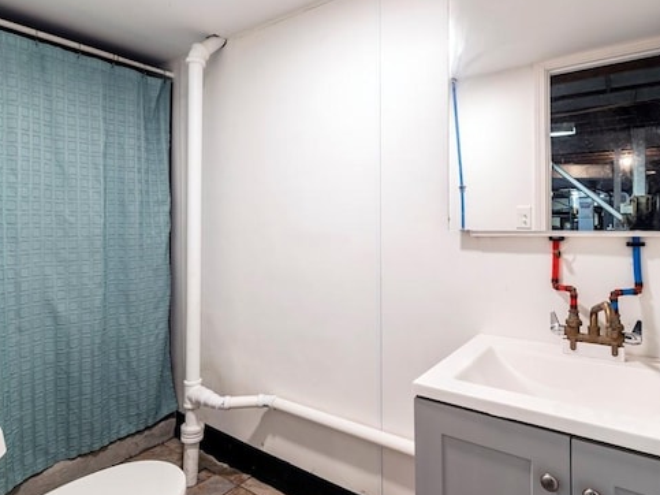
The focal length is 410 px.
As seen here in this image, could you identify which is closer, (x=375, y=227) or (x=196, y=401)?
(x=375, y=227)

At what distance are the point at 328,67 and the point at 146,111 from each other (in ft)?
3.70

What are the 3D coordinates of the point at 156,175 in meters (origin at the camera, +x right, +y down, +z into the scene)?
(-0.94, -0.39, 2.25)

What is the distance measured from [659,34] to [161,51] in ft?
7.16

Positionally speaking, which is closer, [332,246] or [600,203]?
[600,203]

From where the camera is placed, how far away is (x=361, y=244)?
5.15 feet

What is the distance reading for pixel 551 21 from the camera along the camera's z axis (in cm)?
117

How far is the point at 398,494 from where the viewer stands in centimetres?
150

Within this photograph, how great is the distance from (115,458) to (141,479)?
0.88 m

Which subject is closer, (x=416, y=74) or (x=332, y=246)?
(x=416, y=74)

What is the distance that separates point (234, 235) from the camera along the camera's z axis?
6.62ft

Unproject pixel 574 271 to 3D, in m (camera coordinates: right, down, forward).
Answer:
(0.71, 0.07, 1.15)

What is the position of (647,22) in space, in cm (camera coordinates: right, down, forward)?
(85, -60, 102)

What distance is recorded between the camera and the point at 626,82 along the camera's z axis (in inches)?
41.5

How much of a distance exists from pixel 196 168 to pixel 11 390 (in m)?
1.21

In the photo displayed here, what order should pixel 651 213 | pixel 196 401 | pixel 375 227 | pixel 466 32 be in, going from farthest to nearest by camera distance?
pixel 196 401 → pixel 375 227 → pixel 466 32 → pixel 651 213

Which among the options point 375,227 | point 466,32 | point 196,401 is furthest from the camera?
point 196,401

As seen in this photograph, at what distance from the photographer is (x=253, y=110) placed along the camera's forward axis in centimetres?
191

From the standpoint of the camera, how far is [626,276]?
3.52 feet

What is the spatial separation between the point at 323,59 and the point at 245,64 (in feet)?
1.60

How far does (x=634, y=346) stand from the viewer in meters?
1.07

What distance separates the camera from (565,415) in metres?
0.78

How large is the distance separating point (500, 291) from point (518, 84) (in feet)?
2.17
